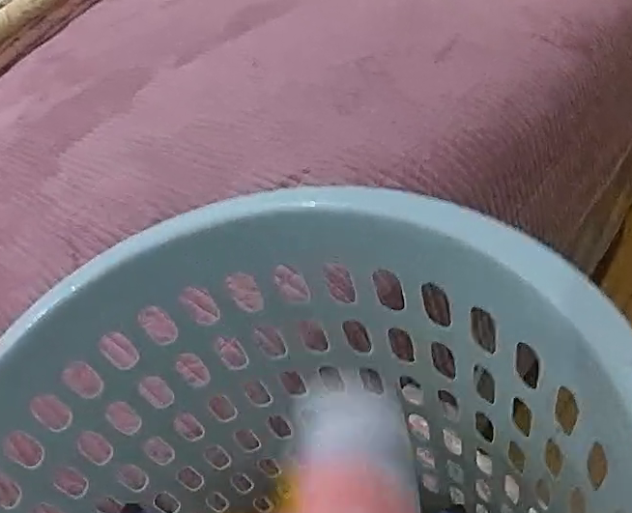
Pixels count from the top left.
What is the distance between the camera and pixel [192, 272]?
23.6 centimetres
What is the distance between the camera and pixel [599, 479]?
14.3 centimetres
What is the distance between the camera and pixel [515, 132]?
54.3 centimetres
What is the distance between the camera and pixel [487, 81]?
56.7 centimetres
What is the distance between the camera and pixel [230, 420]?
29.0 centimetres
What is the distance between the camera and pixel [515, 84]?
56.6 centimetres
